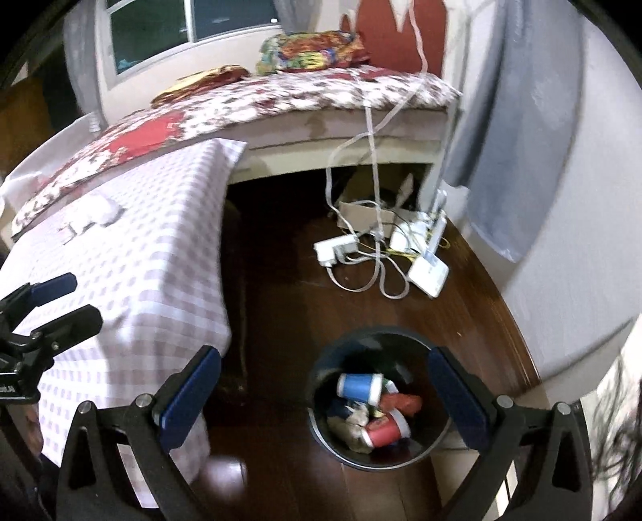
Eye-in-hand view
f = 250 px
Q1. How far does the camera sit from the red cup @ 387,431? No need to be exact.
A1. 37 cm

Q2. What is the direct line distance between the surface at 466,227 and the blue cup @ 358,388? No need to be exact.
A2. 65 cm

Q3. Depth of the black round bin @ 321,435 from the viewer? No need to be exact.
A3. 29 cm

